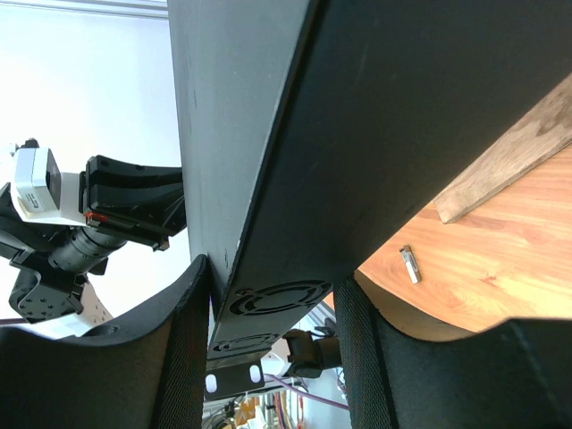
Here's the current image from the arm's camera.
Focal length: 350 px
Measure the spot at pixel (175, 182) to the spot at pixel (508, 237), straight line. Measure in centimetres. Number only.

34.7

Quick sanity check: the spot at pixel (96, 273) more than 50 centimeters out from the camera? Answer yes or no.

No

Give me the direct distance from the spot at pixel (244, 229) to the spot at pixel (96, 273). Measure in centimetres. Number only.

41.8

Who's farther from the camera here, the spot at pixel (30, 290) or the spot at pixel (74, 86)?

spot at pixel (74, 86)

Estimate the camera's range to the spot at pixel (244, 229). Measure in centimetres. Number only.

7.4

